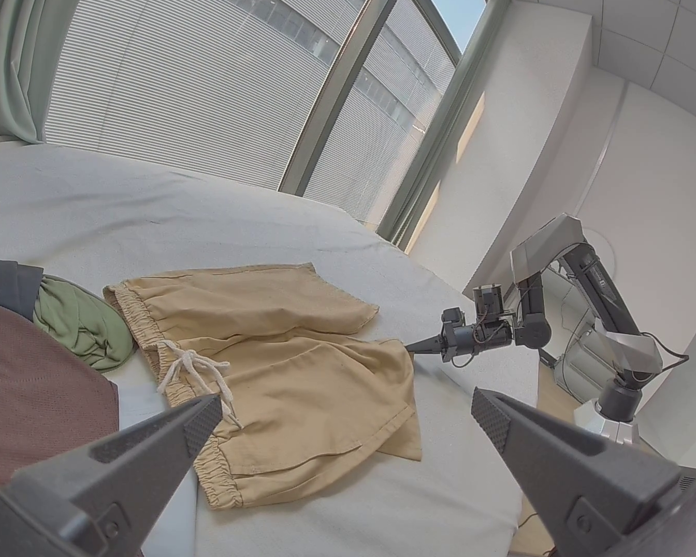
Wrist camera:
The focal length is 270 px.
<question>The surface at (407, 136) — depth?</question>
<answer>Around 6.6ft</answer>
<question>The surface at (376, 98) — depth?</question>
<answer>Around 5.1ft</answer>
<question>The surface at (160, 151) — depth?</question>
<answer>Around 3.2ft</answer>
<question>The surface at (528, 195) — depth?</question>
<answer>Around 6.6ft</answer>
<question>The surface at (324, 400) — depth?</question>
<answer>Around 1.1ft</answer>
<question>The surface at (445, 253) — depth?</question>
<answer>Around 7.1ft</answer>
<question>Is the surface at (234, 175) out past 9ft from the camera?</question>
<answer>No</answer>
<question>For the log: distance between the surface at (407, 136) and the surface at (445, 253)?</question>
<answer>Around 3.4ft</answer>
